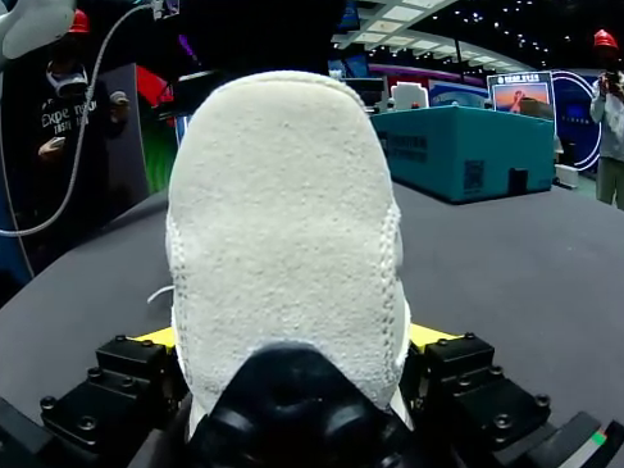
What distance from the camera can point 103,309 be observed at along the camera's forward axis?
0.174 m

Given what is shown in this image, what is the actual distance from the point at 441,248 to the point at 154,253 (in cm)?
31.4

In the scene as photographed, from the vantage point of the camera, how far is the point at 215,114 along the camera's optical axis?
0.208 feet

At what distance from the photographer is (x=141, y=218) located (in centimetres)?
44.5

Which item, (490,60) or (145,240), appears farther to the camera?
(490,60)

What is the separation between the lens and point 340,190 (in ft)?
0.209

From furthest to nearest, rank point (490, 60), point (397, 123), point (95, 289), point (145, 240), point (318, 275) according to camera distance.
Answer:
1. point (490, 60)
2. point (397, 123)
3. point (145, 240)
4. point (95, 289)
5. point (318, 275)

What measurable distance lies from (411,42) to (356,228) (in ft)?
26.950

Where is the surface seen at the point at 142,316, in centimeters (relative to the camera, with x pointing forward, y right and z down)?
(16.9, -12.6, 6.3)

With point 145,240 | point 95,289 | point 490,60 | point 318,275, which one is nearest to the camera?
point 318,275

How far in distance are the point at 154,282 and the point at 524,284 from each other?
318 millimetres

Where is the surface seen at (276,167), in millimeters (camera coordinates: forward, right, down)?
(63, -8, -16)

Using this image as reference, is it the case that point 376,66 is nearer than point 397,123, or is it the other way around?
point 397,123

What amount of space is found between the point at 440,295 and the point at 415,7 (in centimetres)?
797.3

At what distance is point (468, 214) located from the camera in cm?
31.7

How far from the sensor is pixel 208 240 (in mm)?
61

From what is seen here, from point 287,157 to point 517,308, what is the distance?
0.593ft

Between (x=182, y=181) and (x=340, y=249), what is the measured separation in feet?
0.140

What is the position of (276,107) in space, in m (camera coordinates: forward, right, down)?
(0.064, -0.009, -0.032)

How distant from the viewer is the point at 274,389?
5.1 centimetres

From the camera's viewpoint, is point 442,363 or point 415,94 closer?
point 442,363

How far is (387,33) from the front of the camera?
18.574 feet

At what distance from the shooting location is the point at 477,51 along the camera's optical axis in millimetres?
5581
